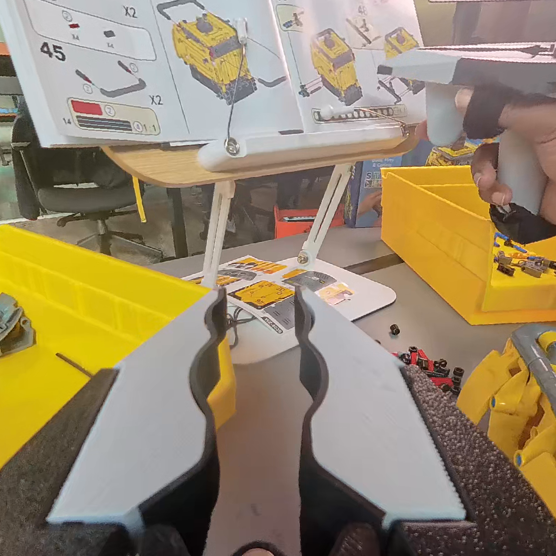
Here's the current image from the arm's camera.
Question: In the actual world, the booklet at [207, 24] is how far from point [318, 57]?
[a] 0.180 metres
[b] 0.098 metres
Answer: [b]

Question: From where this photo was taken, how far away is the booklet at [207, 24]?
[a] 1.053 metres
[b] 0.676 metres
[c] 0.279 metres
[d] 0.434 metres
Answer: [c]

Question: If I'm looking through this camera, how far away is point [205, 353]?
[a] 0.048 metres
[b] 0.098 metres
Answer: [b]

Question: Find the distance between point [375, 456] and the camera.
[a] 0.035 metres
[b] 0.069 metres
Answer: [b]

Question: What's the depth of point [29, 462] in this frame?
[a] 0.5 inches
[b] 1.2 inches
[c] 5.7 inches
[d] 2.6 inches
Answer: [d]

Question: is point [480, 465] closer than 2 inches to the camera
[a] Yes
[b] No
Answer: [b]

